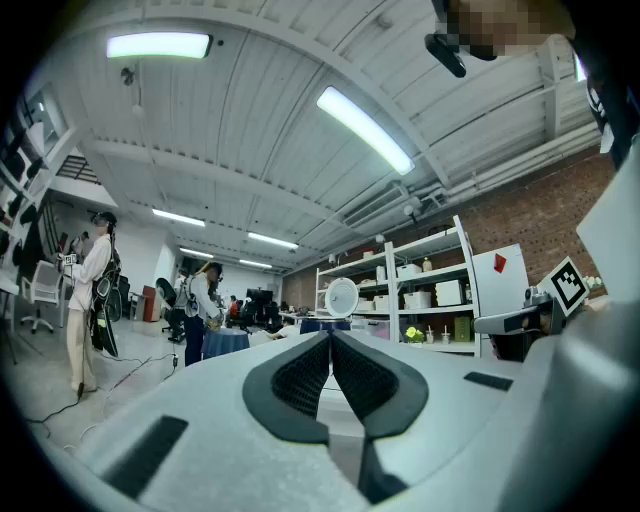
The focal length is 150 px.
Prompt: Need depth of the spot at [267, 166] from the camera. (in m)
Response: 1.88

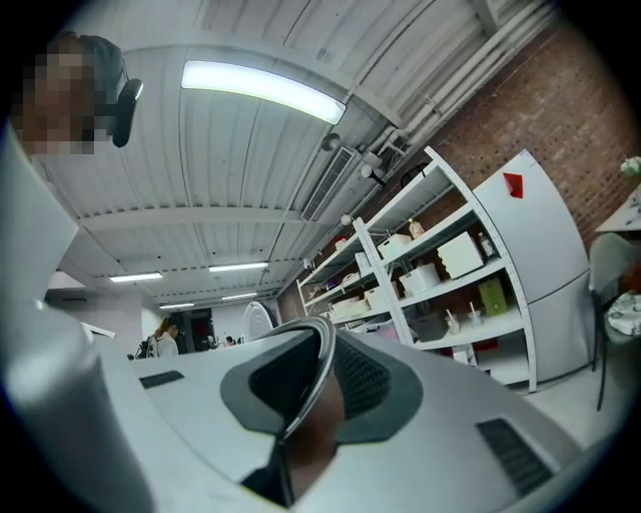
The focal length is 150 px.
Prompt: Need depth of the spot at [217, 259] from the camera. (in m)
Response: 2.96

